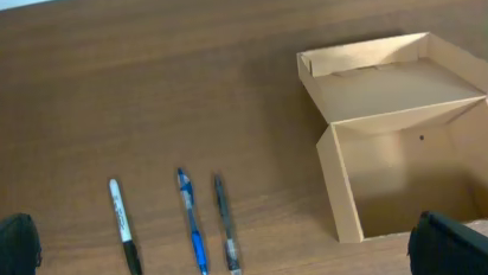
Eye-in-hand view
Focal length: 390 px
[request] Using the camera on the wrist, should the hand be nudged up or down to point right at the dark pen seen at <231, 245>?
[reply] down
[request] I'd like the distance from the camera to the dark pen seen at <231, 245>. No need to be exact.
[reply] 501 millimetres
